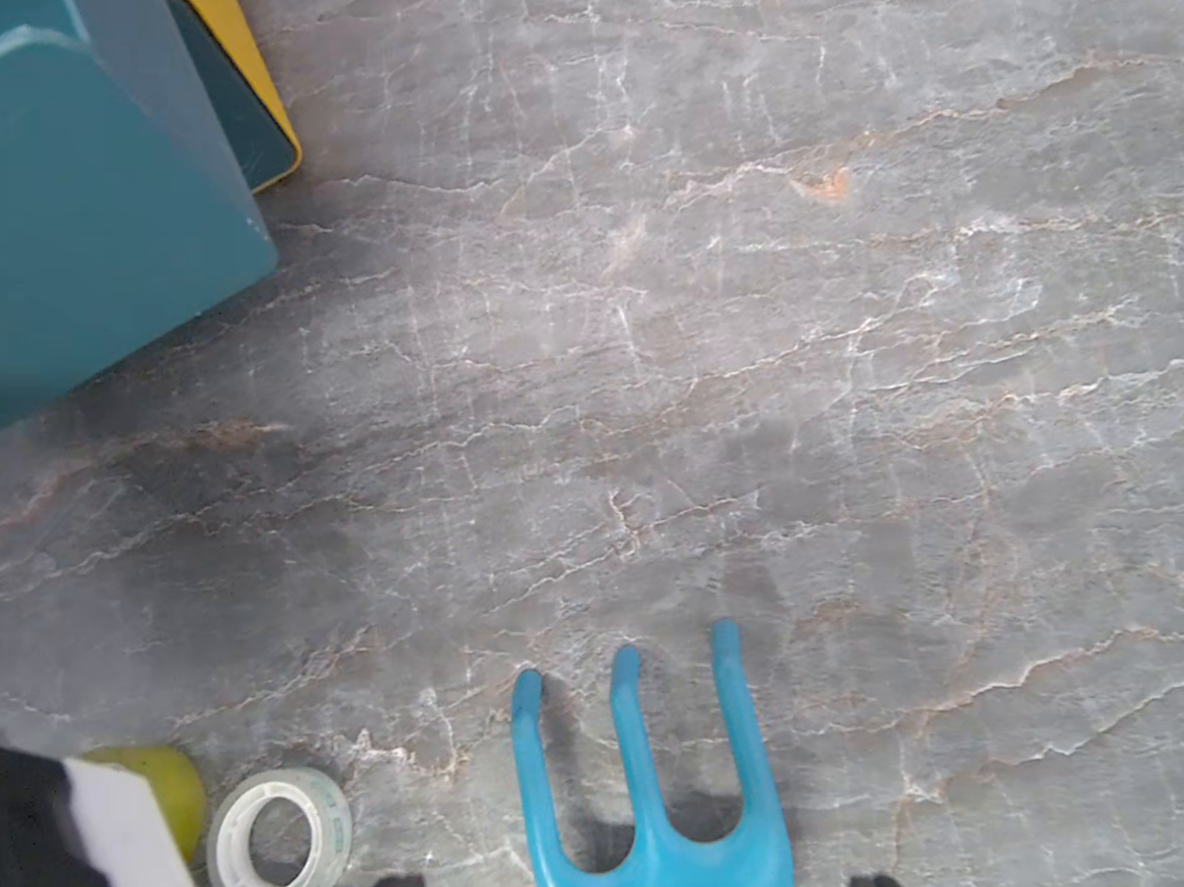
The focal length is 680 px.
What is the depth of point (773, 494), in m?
0.231
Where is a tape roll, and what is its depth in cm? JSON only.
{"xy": [296, 785], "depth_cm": 21.7}
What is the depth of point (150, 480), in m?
0.256
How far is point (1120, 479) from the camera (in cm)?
22.0
